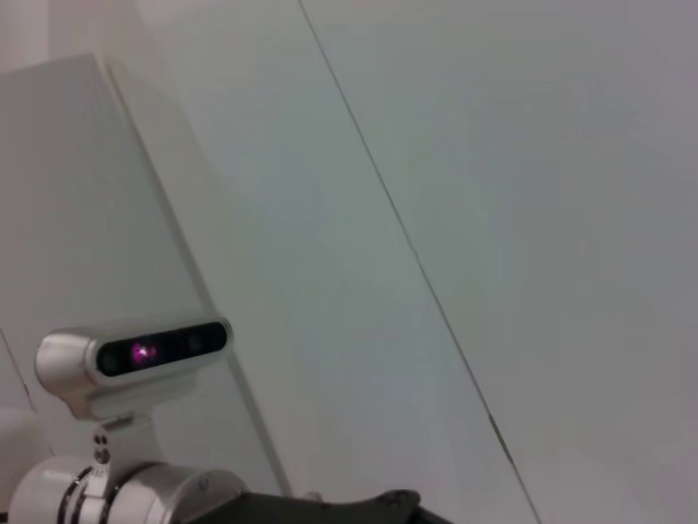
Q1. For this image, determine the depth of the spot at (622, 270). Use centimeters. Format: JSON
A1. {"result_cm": 41.9}

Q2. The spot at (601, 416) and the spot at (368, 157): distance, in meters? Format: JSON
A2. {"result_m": 0.297}

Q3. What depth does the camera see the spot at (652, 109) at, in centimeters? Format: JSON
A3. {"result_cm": 36.1}

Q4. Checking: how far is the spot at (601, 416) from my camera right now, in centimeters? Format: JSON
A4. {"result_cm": 48.3}

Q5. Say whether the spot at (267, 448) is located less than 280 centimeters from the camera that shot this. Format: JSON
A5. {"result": true}

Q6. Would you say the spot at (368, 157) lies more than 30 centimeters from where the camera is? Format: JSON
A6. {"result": true}

